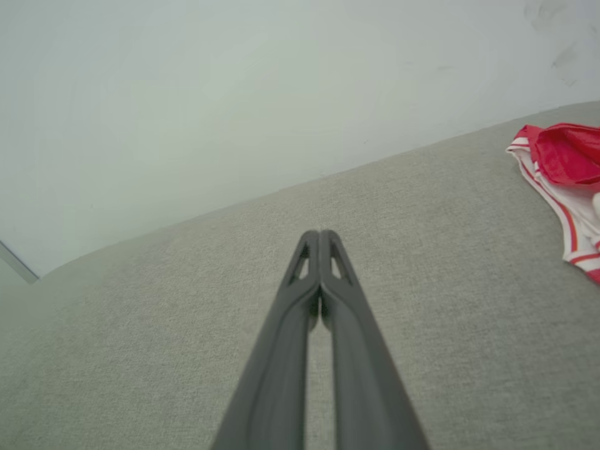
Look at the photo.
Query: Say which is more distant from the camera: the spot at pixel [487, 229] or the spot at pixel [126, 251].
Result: the spot at pixel [126, 251]
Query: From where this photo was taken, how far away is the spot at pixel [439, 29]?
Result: 19.1 inches
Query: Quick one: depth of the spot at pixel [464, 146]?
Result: 15.0 inches
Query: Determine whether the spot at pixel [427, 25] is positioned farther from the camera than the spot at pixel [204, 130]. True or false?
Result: false
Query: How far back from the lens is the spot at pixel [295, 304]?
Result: 2.8 inches
